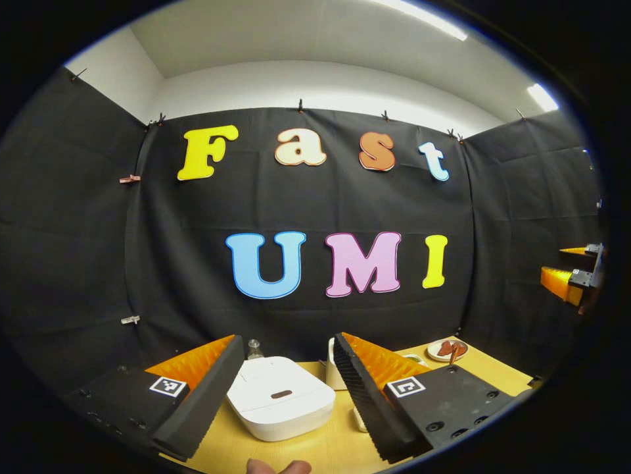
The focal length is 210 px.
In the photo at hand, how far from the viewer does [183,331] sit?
2.436 ft

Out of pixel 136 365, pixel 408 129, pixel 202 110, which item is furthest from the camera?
pixel 408 129

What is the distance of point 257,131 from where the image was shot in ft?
2.81

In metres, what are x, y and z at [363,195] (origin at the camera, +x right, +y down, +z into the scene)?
(0.216, -0.209, 0.905)

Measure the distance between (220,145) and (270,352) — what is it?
1111 mm

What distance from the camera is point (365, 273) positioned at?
0.89 m

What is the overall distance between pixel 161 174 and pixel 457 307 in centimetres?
177.1

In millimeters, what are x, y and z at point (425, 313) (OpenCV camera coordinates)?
(590, 440, 924)

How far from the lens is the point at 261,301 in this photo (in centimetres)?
81.2

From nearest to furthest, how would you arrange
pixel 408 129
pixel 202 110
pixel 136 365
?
pixel 136 365 < pixel 202 110 < pixel 408 129

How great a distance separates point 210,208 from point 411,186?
37.35 inches

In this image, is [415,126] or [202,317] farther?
[415,126]

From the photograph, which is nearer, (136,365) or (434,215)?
(136,365)

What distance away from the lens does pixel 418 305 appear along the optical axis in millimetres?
919

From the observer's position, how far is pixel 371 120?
0.94m

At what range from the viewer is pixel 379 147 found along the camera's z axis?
0.93 meters

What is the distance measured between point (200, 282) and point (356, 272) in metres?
0.67

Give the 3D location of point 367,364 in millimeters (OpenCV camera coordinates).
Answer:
(30, 73, 87)

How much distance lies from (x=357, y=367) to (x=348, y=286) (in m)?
0.81

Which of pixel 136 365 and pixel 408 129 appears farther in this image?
pixel 408 129

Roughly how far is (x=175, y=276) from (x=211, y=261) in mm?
196

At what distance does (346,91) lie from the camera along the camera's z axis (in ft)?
3.14

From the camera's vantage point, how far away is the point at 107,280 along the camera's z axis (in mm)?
510
